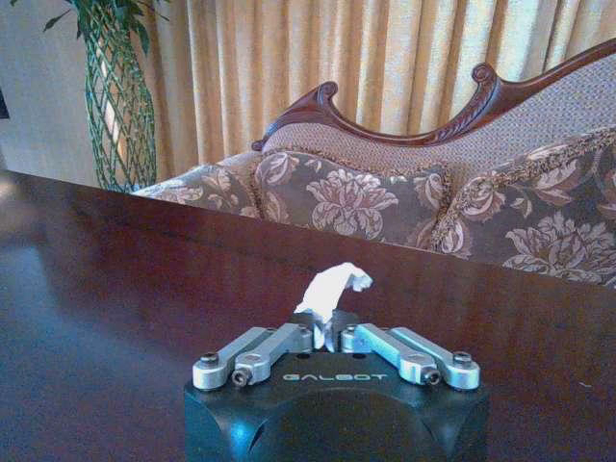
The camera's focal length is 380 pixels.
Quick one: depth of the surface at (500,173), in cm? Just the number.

112.9

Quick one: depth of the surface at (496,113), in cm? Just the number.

129.8

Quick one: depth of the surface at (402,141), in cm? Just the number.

142.8

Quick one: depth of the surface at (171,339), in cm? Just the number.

23.2

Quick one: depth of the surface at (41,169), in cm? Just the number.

229.2

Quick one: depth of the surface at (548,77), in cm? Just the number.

120.9

